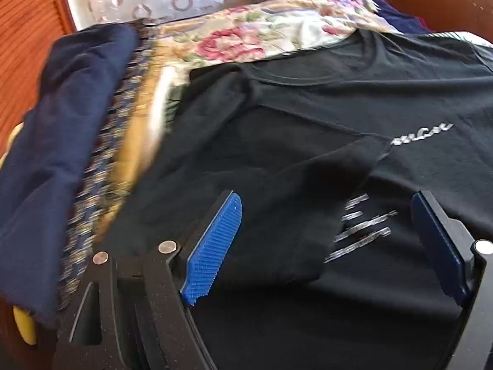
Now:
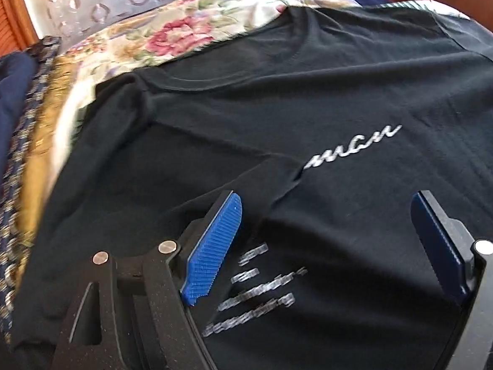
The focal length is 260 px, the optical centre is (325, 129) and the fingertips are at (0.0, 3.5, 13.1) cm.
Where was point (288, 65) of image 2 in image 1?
[365, 74]
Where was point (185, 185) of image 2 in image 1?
[297, 153]
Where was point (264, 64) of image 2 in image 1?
[347, 72]
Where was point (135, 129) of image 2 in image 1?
[242, 109]
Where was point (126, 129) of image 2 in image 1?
[236, 107]
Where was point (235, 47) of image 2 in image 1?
[320, 56]
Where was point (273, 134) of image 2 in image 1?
[363, 121]
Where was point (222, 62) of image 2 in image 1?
[311, 67]
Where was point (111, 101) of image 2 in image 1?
[218, 84]
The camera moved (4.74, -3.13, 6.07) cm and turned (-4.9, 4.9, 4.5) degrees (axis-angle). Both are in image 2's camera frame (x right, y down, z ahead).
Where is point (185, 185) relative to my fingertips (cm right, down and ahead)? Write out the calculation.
Same point in image 1: (297, 153)
Lens distortion: too large to triangulate
Depth by eye ≈ 14.0 cm
Right of the camera ≈ -8.6 cm
Down from the camera ≈ 3.4 cm
Offset = (right, down, depth) - fingertips = (-8.6, 3.4, 14.0) - (0.0, 3.5, 13.1) = (-8.6, -0.1, 0.9) cm
Would closing now pinch that exact spot? no
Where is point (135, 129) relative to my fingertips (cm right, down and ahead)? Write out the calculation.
Same point in image 1: (242, 109)
Lens distortion: too large to triangulate
Depth by eye ≈ 15.8 cm
Right of the camera ≈ -14.4 cm
Down from the camera ≈ 0.1 cm
Offset = (right, down, depth) - fingertips = (-14.4, 0.1, 15.8) - (0.0, 3.5, 13.1) = (-14.4, -3.4, 2.7) cm
Would closing now pinch that exact spot? no
